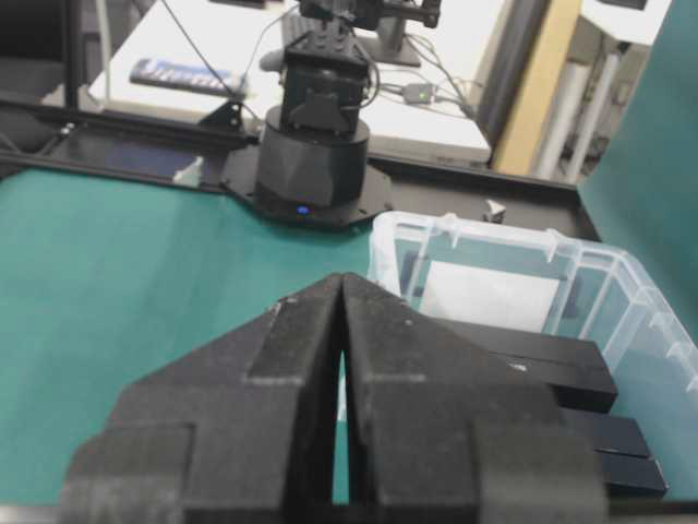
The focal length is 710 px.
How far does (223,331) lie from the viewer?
1.966 ft

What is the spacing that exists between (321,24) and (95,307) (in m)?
0.403

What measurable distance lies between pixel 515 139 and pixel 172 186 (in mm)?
1757

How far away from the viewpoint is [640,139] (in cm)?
83.5

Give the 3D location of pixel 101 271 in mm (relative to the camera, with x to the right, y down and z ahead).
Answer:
(-221, 0, 645)

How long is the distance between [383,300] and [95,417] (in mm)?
420

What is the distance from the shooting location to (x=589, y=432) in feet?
1.308

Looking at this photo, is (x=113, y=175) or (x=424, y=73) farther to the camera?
(x=424, y=73)

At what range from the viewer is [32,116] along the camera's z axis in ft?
2.969

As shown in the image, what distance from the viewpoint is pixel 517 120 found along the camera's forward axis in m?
2.301

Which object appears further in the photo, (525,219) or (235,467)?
(525,219)

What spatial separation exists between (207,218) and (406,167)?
0.306 m

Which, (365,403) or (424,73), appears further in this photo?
(424,73)

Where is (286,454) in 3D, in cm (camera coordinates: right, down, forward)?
(-0.7, 2.1, 8.0)

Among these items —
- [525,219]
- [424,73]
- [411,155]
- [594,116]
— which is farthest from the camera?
[594,116]

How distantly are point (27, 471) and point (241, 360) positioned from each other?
0.411 meters

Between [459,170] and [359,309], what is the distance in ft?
2.793

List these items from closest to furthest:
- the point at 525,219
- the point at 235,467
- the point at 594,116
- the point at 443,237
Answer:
1. the point at 235,467
2. the point at 443,237
3. the point at 525,219
4. the point at 594,116

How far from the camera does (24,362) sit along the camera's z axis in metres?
0.529

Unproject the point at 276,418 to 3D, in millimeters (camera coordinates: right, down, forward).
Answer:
(-8, 17, 83)

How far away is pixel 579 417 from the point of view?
40.9 cm

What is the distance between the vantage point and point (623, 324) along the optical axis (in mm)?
477

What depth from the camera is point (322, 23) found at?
790mm
